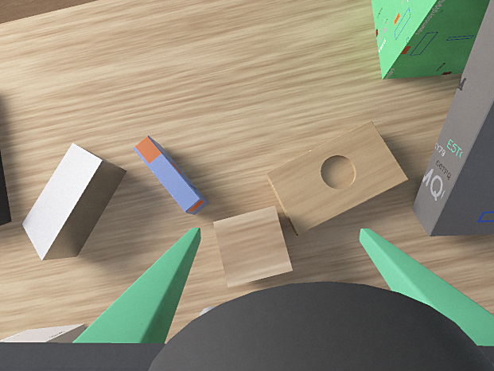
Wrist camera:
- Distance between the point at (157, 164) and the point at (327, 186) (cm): 12.1 cm
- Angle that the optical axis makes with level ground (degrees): 78 deg
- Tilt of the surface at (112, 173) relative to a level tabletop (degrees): 90 deg
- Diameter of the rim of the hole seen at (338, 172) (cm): 2.4 cm
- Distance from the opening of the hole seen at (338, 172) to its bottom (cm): 0.4 cm
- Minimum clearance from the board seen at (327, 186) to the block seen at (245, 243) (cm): 0.6 cm
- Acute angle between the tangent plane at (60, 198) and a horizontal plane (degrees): 30 deg
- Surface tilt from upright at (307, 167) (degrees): 90 deg
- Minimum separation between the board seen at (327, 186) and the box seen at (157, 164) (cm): 4.8 cm
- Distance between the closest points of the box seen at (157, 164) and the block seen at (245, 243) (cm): 2.0 cm
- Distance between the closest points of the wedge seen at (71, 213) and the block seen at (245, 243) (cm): 9.1 cm
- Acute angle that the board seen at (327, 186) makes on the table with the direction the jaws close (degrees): 26 deg
